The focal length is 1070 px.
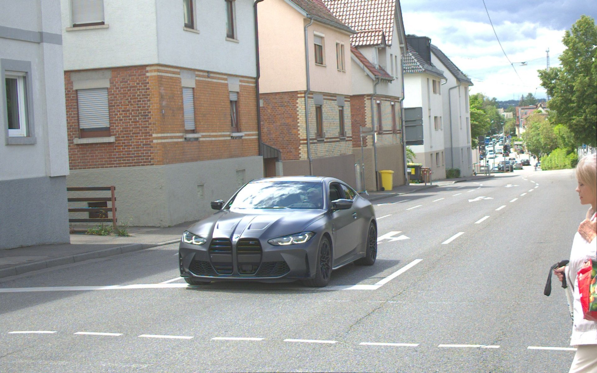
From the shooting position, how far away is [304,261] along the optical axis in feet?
42.9

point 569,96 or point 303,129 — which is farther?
point 569,96

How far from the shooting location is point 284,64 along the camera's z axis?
1693 inches

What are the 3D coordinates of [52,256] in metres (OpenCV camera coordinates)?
(-4.36, 1.30, 19.01)

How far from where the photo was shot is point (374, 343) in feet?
30.7

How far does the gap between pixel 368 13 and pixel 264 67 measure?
85.1 feet

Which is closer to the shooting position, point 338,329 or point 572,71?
point 338,329

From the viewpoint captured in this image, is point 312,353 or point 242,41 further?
point 242,41

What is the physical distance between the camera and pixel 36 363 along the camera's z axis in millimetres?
8669

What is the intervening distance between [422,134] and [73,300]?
170 ft

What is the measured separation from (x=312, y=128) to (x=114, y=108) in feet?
49.6

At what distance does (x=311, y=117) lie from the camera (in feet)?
141

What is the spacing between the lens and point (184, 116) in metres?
29.3

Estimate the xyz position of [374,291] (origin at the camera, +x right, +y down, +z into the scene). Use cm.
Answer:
(97, 134, 1322)

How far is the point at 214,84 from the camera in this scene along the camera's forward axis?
31672 millimetres

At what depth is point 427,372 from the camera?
792cm

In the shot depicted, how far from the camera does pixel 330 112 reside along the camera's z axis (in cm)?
4556

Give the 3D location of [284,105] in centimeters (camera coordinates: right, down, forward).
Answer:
(-51, -310, 4318)

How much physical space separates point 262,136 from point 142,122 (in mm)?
8084

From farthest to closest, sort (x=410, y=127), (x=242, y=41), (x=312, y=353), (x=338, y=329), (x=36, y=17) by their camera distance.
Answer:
(x=410, y=127)
(x=242, y=41)
(x=36, y=17)
(x=338, y=329)
(x=312, y=353)

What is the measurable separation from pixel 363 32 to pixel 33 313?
131ft

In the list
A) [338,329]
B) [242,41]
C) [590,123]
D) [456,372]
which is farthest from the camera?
[590,123]

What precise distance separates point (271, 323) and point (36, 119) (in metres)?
12.4
